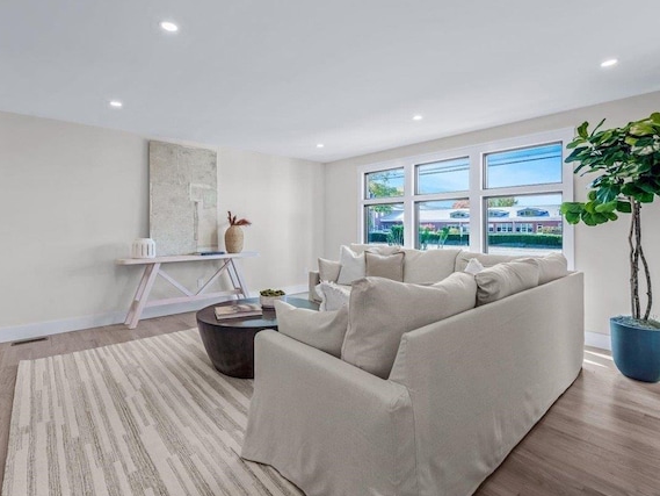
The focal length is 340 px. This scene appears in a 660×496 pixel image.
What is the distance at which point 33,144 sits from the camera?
3.55m

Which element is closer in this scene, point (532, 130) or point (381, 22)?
point (381, 22)

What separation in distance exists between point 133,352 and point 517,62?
398 cm

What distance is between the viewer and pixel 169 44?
2174 mm

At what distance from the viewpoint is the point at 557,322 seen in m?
2.28

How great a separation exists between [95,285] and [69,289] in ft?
0.83

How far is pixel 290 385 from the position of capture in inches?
59.2

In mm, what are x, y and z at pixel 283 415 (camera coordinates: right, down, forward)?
(-208, 741, 1541)

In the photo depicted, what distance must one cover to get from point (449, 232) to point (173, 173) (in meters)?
3.77

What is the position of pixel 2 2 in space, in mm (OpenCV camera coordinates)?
(-1716, -1284, 1741)

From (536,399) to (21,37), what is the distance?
380cm

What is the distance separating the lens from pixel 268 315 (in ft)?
9.32

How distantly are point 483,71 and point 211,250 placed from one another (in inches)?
154

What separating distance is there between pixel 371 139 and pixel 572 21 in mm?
2799

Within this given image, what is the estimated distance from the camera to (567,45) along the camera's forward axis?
225 cm

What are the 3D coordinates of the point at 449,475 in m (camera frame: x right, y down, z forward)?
(0.46, 0.88, 1.36)

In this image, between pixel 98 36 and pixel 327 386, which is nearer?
pixel 327 386

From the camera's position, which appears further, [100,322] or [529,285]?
[100,322]

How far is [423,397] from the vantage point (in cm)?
124

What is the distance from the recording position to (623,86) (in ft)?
9.67

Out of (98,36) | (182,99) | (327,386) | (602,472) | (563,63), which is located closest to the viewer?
(327,386)

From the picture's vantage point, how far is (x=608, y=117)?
10.9 feet

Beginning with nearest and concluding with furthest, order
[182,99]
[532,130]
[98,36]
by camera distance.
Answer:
[98,36], [182,99], [532,130]
